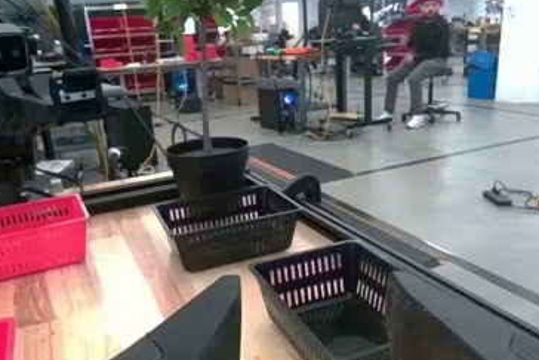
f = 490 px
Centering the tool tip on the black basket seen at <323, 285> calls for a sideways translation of 44 millimetres right.
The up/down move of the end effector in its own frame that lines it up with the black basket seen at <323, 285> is 165 millimetres down.
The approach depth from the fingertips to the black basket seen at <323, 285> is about 307 millimetres.
